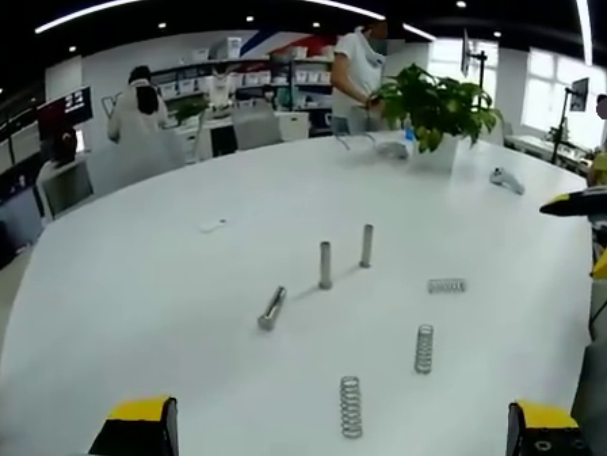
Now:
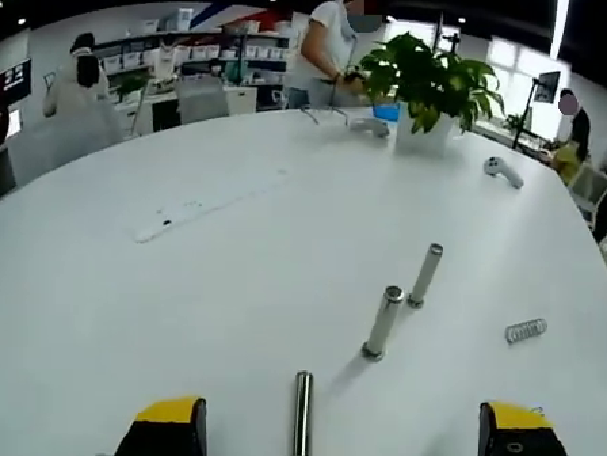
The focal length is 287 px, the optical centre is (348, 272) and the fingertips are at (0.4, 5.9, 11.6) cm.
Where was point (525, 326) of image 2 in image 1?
[448, 283]
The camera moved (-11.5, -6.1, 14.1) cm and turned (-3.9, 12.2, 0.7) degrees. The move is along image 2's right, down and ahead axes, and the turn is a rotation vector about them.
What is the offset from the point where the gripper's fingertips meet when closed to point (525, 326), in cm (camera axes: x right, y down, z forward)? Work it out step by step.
In image 1: (448, 283)
Lens distortion: too large to triangulate
Depth by eye ~ 22.8 cm
Right of the camera ~ 16.4 cm
Down from the camera ~ 5.0 cm
Offset = (right, down, depth) - fingertips = (16.4, 5.0, 22.8) - (0.4, 5.9, 11.6) = (16.0, -0.9, 11.2) cm
If I closed now, would that point be between the fingertips? no
